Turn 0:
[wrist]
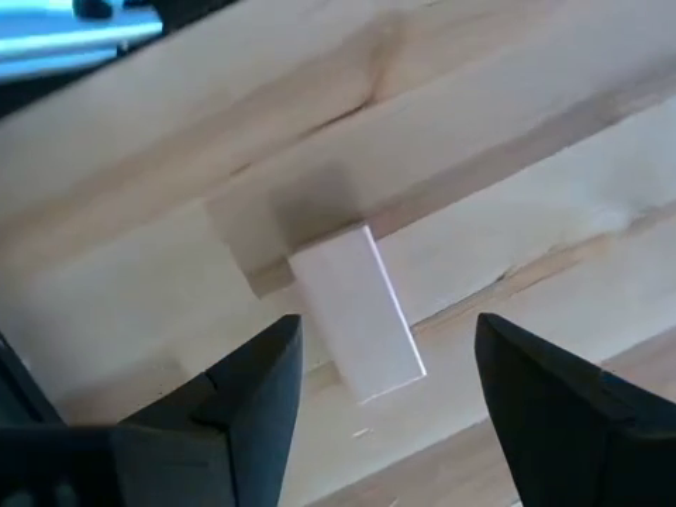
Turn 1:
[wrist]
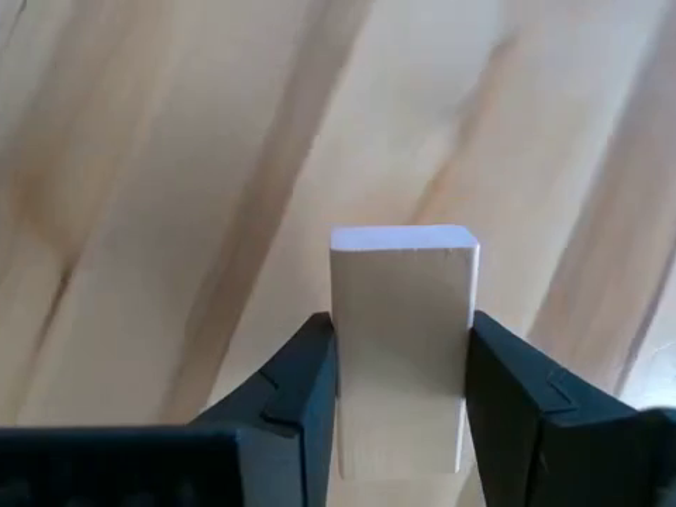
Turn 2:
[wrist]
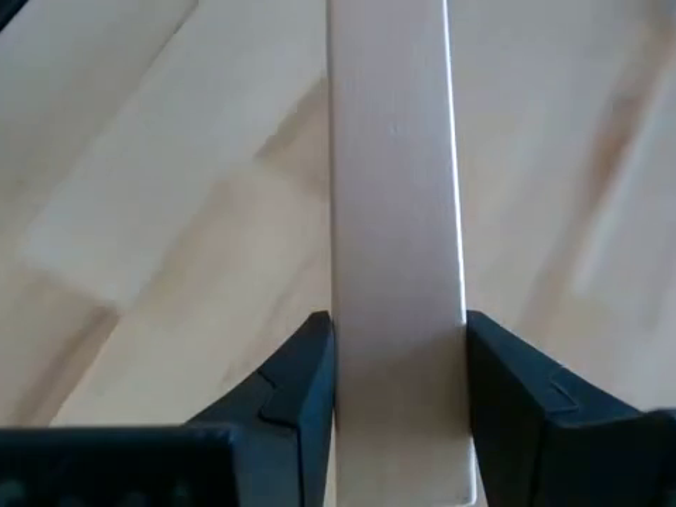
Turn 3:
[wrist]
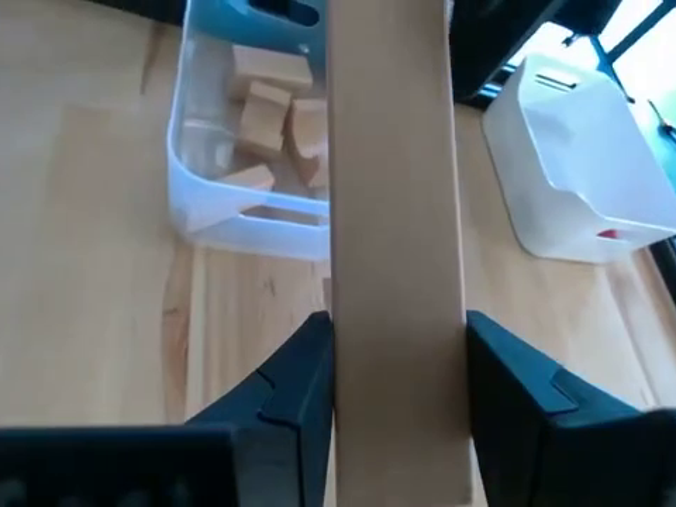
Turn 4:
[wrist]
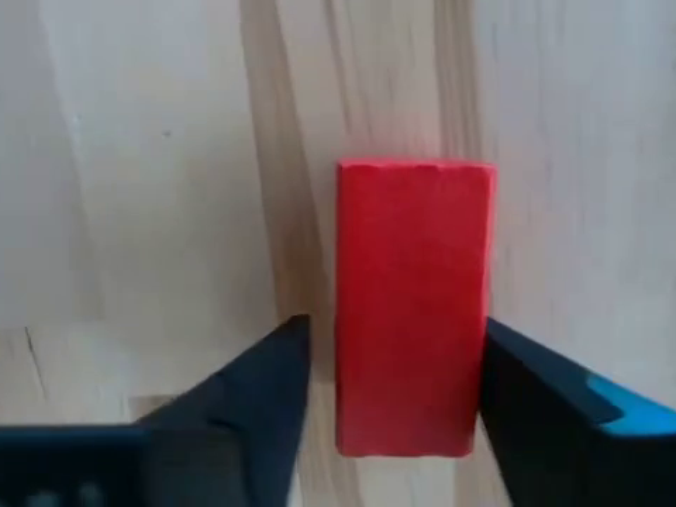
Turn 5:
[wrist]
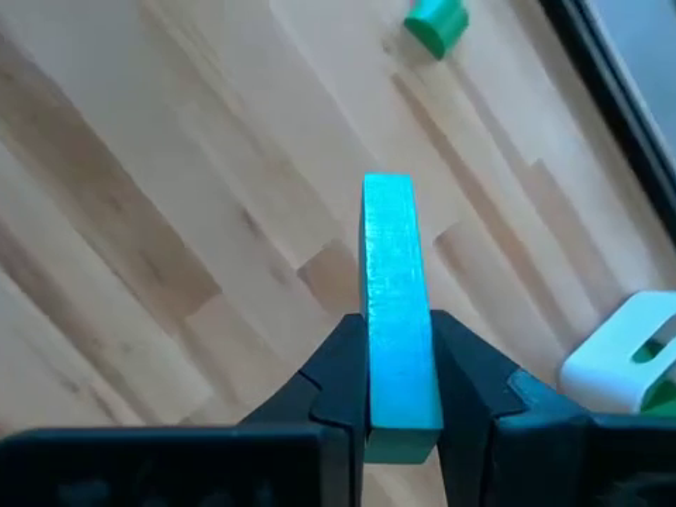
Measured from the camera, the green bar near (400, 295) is 4.0 inches away.
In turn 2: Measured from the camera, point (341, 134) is 4.0 inches away.
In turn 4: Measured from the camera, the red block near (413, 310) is 3.4 inches away.
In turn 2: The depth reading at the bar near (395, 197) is 4.0 inches.
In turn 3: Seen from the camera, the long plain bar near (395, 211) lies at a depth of 3.9 inches.
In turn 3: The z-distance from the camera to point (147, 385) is 9.9 inches.
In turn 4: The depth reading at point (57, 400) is 5.0 inches.
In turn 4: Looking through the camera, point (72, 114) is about 4.3 inches away.
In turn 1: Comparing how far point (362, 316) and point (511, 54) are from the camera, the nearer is point (362, 316).
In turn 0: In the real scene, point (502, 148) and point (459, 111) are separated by 0.8 inches, point to point.
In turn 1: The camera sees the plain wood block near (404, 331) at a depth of 3.6 inches.
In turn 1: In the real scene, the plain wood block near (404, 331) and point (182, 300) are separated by 2.6 inches, point to point.
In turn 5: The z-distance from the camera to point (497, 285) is 13.8 inches.
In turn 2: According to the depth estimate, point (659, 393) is 6.5 inches from the camera.
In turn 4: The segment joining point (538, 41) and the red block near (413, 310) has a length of 2.8 inches.
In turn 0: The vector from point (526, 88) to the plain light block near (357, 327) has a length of 4.2 inches.
